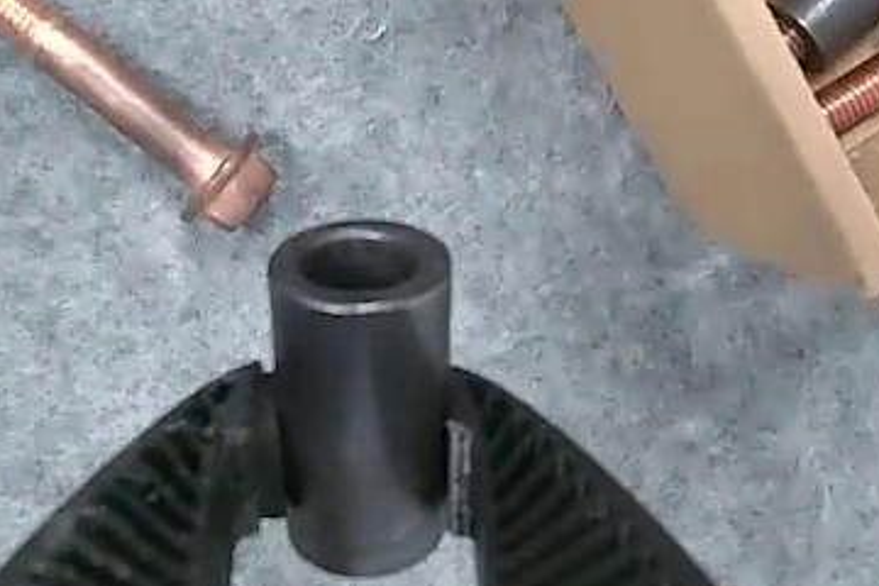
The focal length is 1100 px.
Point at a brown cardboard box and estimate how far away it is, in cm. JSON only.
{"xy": [640, 3], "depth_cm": 17.4}
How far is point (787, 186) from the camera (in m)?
0.167
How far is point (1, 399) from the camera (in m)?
0.207
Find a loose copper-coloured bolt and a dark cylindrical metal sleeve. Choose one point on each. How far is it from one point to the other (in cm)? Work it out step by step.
Loose copper-coloured bolt: pixel (86, 67), depth ~ 19.0 cm
Dark cylindrical metal sleeve: pixel (362, 325), depth ~ 11.5 cm
Gap across the image ~ 6.5 cm
Depth gap = 19.0 - 11.5 = 7.5 cm
Straight-line distance = sqrt(gap across the image**2 + depth gap**2) = sqrt(6.5**2 + 7.5**2) = 9.9 cm
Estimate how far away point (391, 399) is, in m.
0.120
